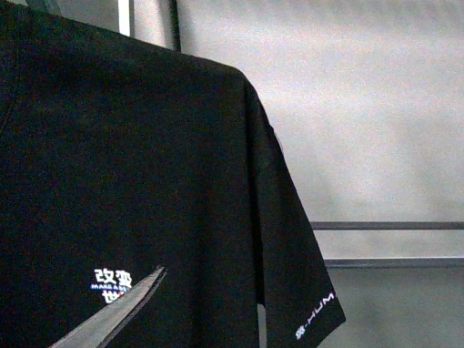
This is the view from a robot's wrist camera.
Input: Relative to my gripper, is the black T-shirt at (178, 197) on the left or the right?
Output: left
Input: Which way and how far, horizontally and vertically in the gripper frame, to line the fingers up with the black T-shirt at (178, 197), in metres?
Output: 0.099 to the left and 0.075 down
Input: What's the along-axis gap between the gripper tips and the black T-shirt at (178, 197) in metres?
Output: 0.198
